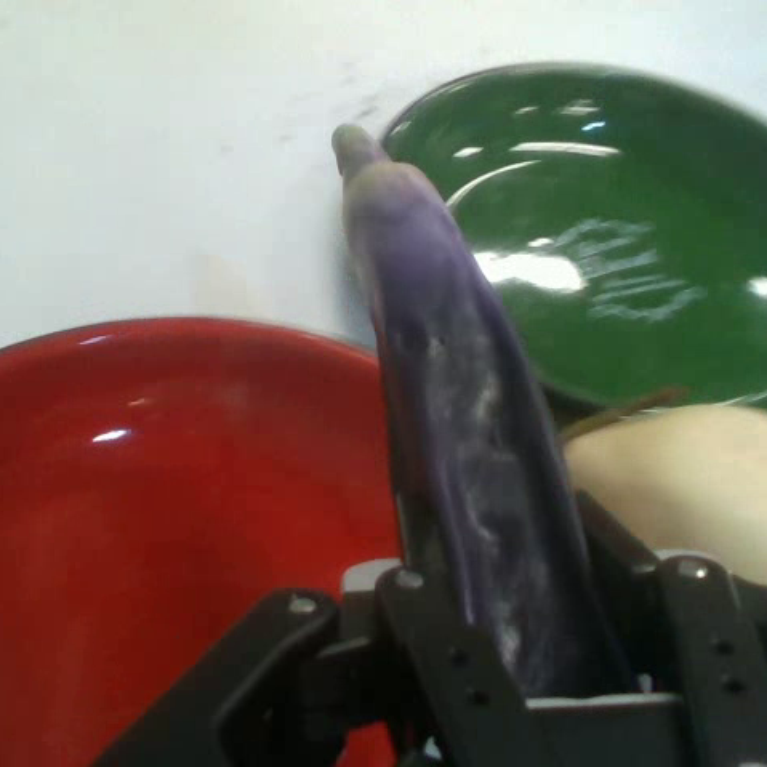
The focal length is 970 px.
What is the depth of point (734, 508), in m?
0.267
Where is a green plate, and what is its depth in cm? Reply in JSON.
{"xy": [649, 229], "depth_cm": 44.0}
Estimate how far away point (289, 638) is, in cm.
12.7
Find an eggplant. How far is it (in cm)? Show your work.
Pixel: (489, 522)
Endpoints: (390, 439), (541, 391)
Apparent size = √((541 − 390)² + (439 − 391)²) = 158 px
True size ≈ 2.9 cm
Distance from the camera = focal length × true size ÷ apparent size = 970 × 2.9 ÷ 158 = 17.8 cm
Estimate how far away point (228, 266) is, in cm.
39.3
